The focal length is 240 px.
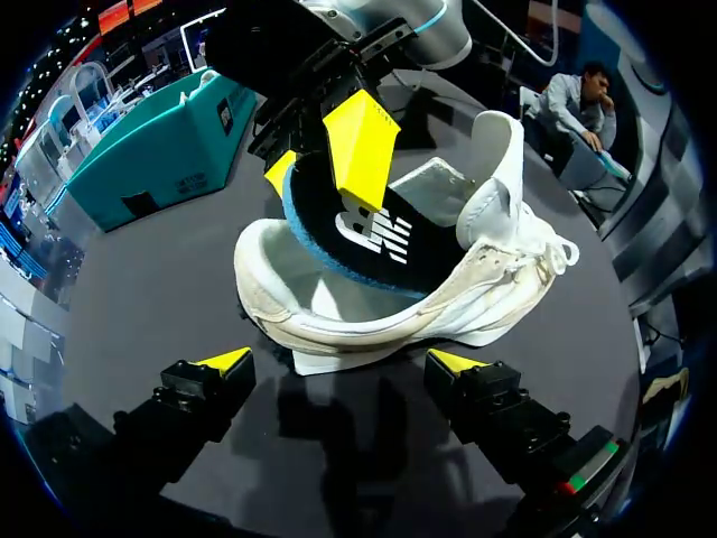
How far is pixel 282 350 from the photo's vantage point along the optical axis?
184 mm

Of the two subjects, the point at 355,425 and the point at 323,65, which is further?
the point at 355,425

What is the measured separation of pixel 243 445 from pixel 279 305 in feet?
0.488

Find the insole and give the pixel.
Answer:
(369, 241)

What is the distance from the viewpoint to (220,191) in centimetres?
28.4

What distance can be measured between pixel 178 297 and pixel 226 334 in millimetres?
81

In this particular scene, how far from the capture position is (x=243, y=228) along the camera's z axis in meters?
0.249

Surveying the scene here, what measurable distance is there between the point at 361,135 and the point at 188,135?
0.261 m

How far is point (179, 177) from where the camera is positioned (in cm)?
24.3

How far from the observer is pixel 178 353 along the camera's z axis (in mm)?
177

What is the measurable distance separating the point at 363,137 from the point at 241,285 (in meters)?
0.080

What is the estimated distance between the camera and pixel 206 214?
0.863 feet

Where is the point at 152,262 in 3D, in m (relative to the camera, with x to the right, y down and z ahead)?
(-0.258, -0.007, 0.229)

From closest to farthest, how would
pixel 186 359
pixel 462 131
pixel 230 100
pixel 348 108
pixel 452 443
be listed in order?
pixel 348 108, pixel 452 443, pixel 186 359, pixel 230 100, pixel 462 131

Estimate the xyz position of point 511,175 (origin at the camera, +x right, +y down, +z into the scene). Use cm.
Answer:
(6.1, -3.5, 7.0)

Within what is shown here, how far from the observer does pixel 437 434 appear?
5.78 inches

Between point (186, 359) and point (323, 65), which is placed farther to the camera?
point (186, 359)

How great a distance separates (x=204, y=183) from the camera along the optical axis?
26.7 centimetres
